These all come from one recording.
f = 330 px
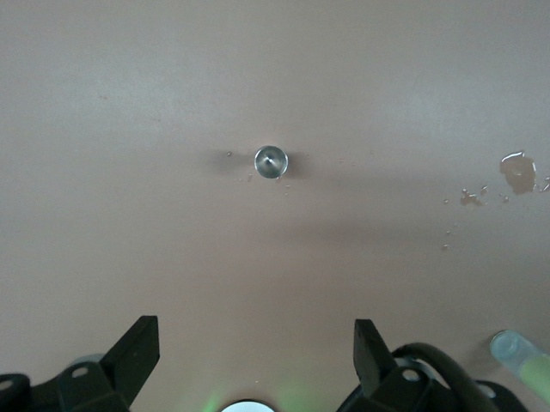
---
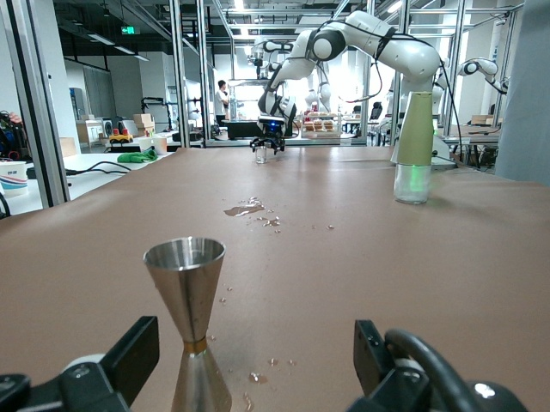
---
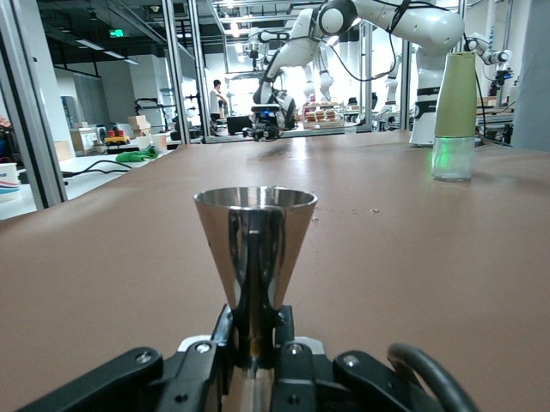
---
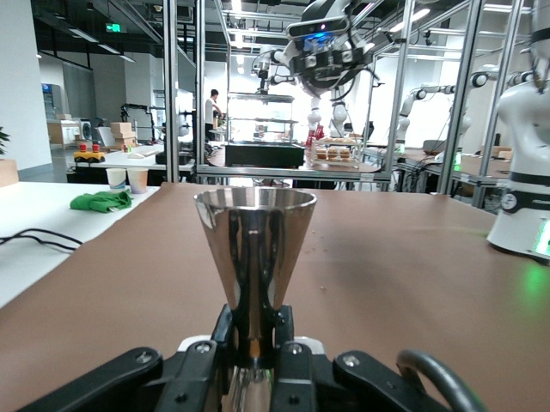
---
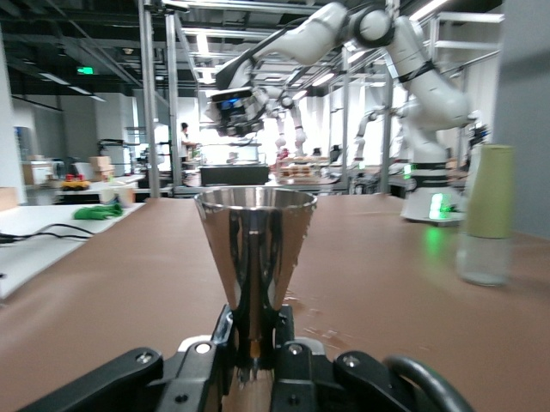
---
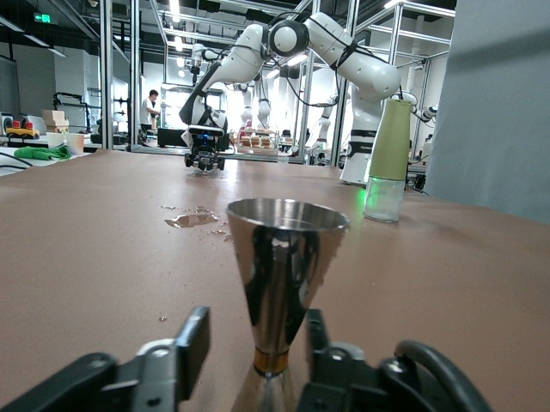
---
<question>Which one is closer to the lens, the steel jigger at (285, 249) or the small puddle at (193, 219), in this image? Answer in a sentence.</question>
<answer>Checking the steel jigger at (285, 249) against the small puddle at (193, 219), the one with less depth is the steel jigger.</answer>
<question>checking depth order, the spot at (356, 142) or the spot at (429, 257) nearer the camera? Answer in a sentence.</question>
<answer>Between the spot at (356, 142) and the spot at (429, 257), the lens is nearest to the spot at (429, 257).</answer>
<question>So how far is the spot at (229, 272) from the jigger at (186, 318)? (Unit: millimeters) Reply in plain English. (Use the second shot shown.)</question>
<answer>Straight-line distance, the spot at (229, 272) to the jigger at (186, 318): 230 millimetres.</answer>
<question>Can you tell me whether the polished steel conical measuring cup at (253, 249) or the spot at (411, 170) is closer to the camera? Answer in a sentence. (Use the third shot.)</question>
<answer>Out of the polished steel conical measuring cup at (253, 249) and the spot at (411, 170), closest to the camera is the polished steel conical measuring cup at (253, 249).</answer>
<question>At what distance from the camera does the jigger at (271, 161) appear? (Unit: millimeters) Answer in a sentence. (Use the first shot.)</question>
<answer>The camera is separated from the jigger at (271, 161) by 556 millimetres.</answer>
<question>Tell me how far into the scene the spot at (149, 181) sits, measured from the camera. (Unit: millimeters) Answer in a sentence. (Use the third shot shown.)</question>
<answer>Looking through the camera, the spot at (149, 181) is about 865 millimetres away.</answer>
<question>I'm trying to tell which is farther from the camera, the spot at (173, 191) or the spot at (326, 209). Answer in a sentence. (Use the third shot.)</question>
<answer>Between the spot at (173, 191) and the spot at (326, 209), the one lying at greater depth is the spot at (173, 191).</answer>
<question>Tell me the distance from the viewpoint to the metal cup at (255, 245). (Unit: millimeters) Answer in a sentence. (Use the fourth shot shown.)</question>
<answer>The metal cup at (255, 245) is at a depth of 112 millimetres.</answer>
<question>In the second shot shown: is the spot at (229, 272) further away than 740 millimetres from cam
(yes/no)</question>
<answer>No.</answer>
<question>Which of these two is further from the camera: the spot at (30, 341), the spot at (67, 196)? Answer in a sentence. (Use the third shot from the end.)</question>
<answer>Of the pair the spot at (30, 341) and the spot at (67, 196), the one farther out is the spot at (67, 196).</answer>
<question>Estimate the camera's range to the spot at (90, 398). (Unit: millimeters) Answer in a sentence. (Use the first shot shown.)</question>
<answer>The camera sees the spot at (90, 398) at a depth of 100 millimetres.</answer>
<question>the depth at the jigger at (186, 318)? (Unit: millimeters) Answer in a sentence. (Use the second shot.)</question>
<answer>Relative to the camera, the jigger at (186, 318) sits at a depth of 200 millimetres.</answer>
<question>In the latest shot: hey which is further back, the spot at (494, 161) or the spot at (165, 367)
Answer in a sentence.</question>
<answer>Between the spot at (494, 161) and the spot at (165, 367), the one lying at greater depth is the spot at (494, 161).</answer>
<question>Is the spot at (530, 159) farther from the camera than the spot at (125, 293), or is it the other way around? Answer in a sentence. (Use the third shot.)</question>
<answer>Between the spot at (530, 159) and the spot at (125, 293), the one lying at greater depth is the spot at (530, 159).</answer>
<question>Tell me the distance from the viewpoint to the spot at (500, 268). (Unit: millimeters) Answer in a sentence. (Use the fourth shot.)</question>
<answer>The camera sees the spot at (500, 268) at a depth of 693 millimetres.</answer>
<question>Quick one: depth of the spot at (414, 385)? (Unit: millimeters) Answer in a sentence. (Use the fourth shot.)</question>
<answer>Measured from the camera, the spot at (414, 385) is 102 millimetres away.</answer>
